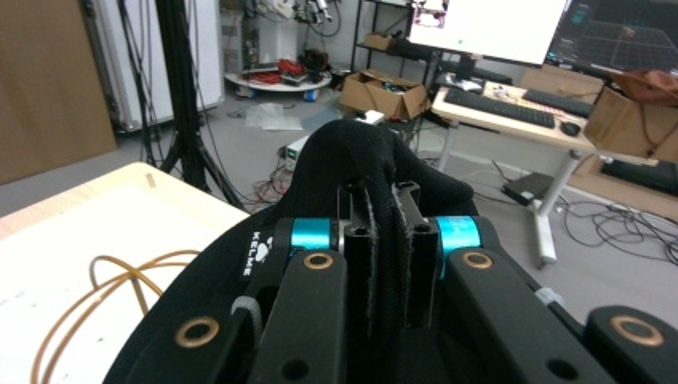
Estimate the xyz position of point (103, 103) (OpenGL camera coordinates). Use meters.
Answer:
(-1.272, 0.476, -1.861)

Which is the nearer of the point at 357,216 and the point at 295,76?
the point at 357,216

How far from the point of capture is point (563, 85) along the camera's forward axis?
207.5 centimetres

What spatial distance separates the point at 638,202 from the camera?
2150 millimetres

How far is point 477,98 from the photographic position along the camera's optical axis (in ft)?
4.871

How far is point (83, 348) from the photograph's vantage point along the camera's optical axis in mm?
454

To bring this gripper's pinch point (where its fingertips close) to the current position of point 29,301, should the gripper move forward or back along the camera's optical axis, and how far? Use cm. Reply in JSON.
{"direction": "forward", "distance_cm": 38.8}

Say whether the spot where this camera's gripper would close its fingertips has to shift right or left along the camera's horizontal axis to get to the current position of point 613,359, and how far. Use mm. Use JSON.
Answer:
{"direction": "right", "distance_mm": 32}

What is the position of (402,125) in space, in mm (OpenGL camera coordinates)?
(364, 379, -2006)

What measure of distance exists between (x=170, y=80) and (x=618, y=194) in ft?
8.605

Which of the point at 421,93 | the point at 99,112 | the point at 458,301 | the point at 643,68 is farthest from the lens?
the point at 421,93

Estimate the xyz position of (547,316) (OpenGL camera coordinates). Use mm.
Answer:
(33, -20, -55)

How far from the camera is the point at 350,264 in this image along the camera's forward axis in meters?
0.081

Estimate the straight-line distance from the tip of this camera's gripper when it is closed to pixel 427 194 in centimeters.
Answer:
3.6

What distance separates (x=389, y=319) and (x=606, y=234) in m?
2.357

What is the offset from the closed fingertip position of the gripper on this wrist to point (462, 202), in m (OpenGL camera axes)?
(0.041, 0.002, -0.027)

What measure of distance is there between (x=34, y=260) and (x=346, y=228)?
699mm

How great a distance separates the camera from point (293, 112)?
2817 millimetres

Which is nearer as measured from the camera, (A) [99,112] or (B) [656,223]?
(A) [99,112]

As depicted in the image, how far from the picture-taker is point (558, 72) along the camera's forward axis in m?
2.066

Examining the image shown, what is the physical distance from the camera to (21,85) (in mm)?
1576

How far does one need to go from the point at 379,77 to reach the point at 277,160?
4.276 feet

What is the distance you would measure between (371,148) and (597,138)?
4.747 feet

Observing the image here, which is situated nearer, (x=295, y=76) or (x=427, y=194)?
(x=427, y=194)

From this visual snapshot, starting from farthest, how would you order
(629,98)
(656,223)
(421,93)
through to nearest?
(421,93)
(656,223)
(629,98)

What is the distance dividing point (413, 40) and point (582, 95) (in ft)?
3.749

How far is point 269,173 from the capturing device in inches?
81.04
